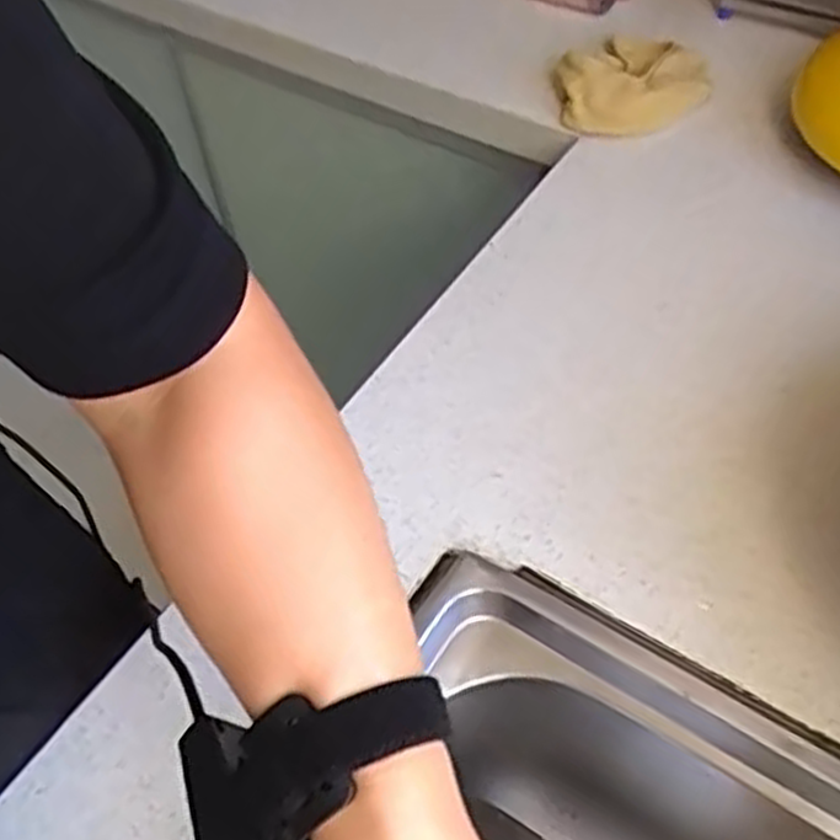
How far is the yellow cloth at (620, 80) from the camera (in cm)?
75.5
